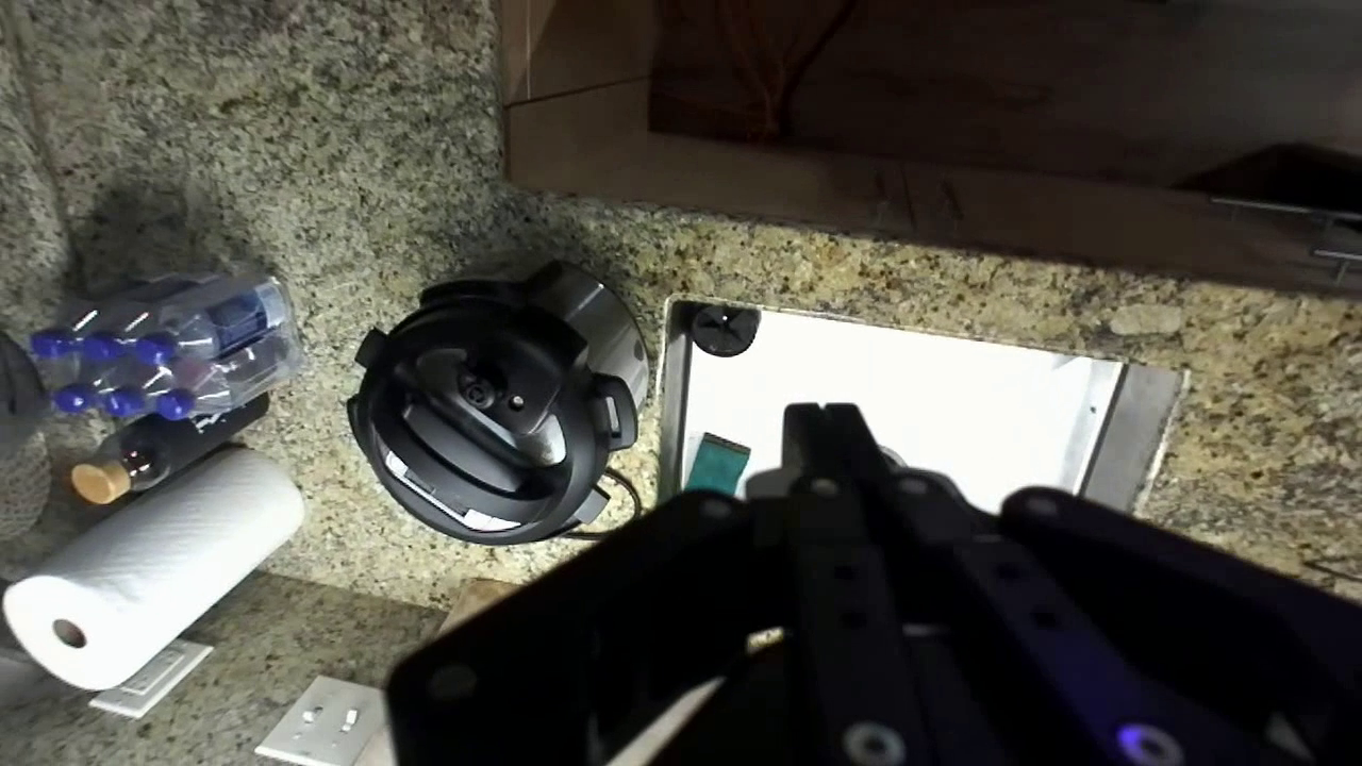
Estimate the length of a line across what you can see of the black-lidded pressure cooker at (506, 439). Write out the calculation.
Actual span ≈ 23.7 cm
Opposite edges: (477, 279), (526, 542)
Span in pixels = √((526 - 477)² + (542 - 279)²) = 268 px
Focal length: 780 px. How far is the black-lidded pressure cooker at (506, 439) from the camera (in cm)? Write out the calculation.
Depth = focal length · actual span / span in pixels = 780 · 23.7 / 268 = 69.0 cm
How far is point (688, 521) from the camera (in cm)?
11.7
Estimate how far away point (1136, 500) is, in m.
0.804
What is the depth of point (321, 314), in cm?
94.9
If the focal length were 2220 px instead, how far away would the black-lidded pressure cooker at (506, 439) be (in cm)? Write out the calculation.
Depth = focal length · actual span / span in pixels = 2220 · 23.7 / 268 = 196.3 cm
